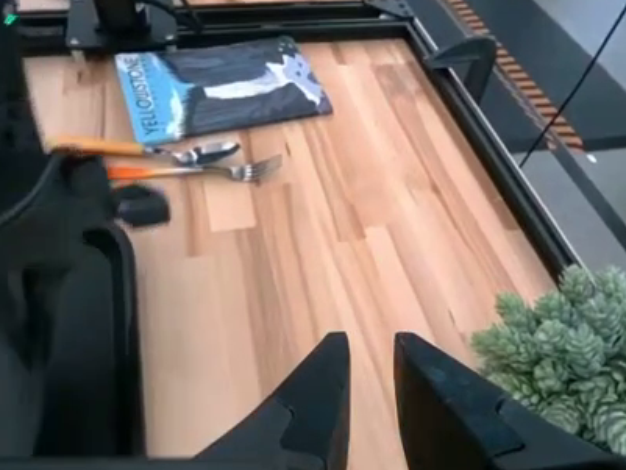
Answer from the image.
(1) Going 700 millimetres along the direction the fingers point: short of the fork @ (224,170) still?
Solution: nope
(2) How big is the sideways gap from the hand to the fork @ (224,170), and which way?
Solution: left: 115 millimetres
